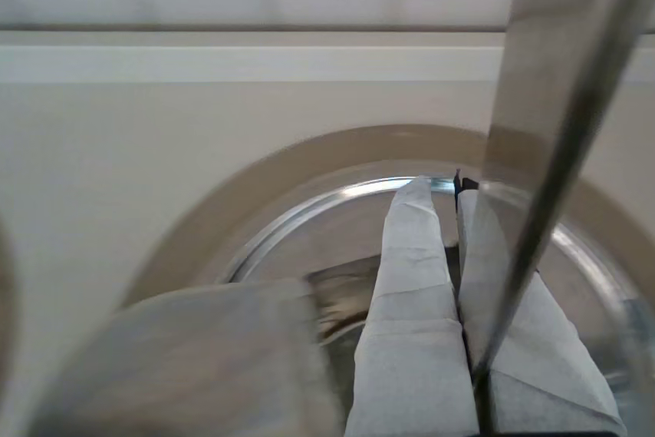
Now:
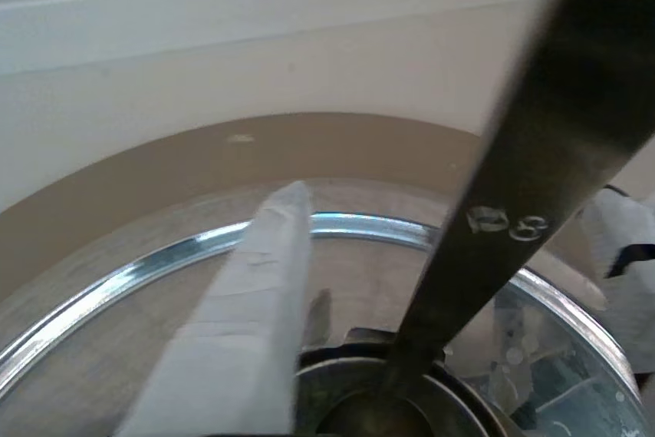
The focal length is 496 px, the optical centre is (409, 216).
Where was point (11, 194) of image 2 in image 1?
[276, 153]
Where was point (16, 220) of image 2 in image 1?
[281, 166]
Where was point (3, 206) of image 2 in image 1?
[272, 158]
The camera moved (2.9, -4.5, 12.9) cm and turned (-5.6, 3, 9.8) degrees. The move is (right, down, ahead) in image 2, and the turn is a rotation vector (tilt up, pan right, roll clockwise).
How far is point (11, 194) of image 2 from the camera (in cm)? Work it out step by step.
Same point in image 1: (276, 153)
Lens distortion: small
With the camera's turn undone = (276, 153) rotated by (5.6, -3, -9.8) degrees = (232, 129)
Parallax in x = 232 - 11 = 221 px
Pixels from centre = 232 - 409 = -177 px
Depth = (focal length * move right - pixels from centre * move ahead) / parallax = (496 * 2.9 - (-177) * 12.9) / 221 = (1438.4 - (-2283.3)) / 221 = 3721.7 / 221 = 16.8 cm
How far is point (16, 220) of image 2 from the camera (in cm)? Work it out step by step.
Same point in image 1: (281, 166)
Lens distortion: small
With the camera's turn undone = (281, 166) rotated by (5.6, -3, -9.8) degrees = (240, 141)
Parallax in x = 240 - 16 = 224 px
Pixels from centre = 240 - 409 = -169 px
Depth = (focal length * move right - pixels from centre * move ahead) / parallax = (496 * 2.9 - (-169) * 12.9) / 224 = (1438.4 - (-2180.1)) / 224 = 3618.5 / 224 = 16.2 cm
